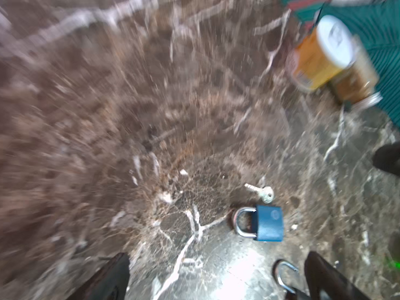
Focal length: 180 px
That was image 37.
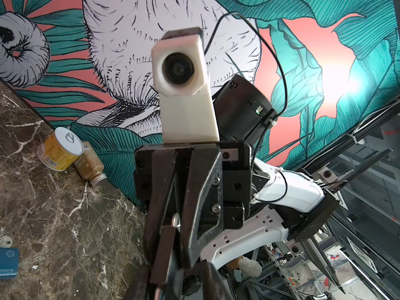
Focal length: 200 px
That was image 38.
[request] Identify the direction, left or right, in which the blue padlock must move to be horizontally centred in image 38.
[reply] Right.
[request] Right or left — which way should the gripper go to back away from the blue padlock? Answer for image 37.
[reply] Left.
